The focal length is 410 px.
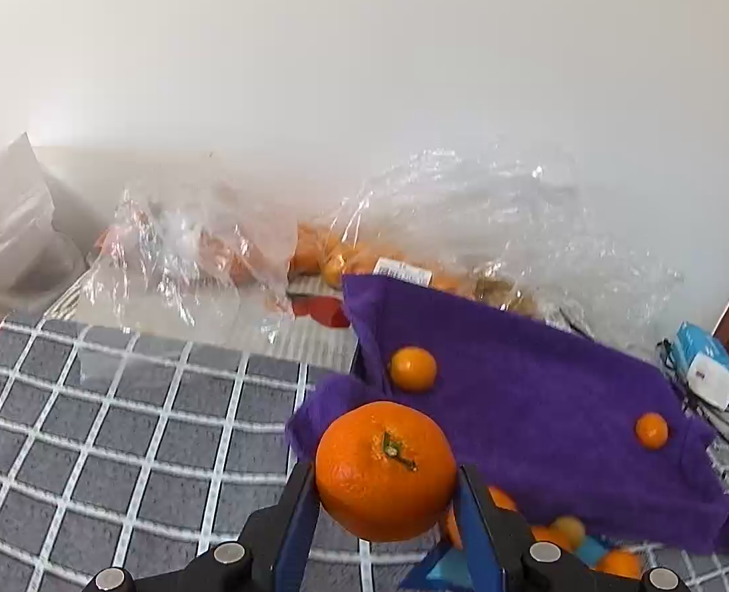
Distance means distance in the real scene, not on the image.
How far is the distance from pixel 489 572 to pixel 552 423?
10.42 inches

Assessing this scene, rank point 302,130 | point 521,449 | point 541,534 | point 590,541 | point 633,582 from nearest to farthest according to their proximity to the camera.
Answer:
point 633,582, point 541,534, point 590,541, point 521,449, point 302,130

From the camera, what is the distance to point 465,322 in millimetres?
372

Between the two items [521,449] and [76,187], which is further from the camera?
[76,187]

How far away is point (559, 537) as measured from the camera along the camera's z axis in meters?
0.180

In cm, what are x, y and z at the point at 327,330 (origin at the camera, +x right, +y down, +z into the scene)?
(-3.2, 2.9, 35.2)

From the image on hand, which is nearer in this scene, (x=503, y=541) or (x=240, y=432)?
(x=503, y=541)

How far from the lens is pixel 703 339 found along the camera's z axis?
0.461m

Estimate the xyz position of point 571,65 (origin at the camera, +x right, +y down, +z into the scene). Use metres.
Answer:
(0.240, -0.294, 0.397)

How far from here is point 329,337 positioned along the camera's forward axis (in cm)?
34.4

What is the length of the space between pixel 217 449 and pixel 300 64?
0.401 meters

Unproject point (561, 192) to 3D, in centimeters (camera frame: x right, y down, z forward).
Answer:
(23.9, -13.7, 45.8)

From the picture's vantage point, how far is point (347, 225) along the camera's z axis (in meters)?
0.425

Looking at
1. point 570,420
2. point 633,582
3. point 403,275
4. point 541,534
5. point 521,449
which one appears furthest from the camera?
point 403,275

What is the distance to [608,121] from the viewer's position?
0.424 metres

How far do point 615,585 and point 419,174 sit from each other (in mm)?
408

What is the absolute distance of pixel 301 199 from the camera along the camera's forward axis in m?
0.477

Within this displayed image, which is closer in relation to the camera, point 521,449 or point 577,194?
point 521,449

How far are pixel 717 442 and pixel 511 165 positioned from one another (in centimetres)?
40.1

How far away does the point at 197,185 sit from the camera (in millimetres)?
358

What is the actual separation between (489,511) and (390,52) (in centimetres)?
45.7

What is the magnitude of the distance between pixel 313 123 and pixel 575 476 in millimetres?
434

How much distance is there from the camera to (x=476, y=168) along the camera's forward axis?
15.36 inches
